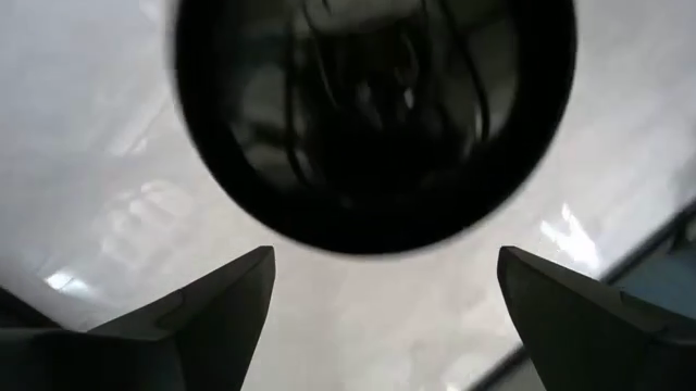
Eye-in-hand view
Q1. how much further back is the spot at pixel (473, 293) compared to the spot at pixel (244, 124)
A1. 1.6 inches

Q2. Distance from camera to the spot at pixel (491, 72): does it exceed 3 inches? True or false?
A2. true

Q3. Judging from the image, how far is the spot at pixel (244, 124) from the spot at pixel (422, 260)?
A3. 5.4 inches

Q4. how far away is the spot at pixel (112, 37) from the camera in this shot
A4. 7.2 inches

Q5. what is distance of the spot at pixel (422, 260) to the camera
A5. 9.0 inches

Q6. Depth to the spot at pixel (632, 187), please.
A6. 8.9 inches

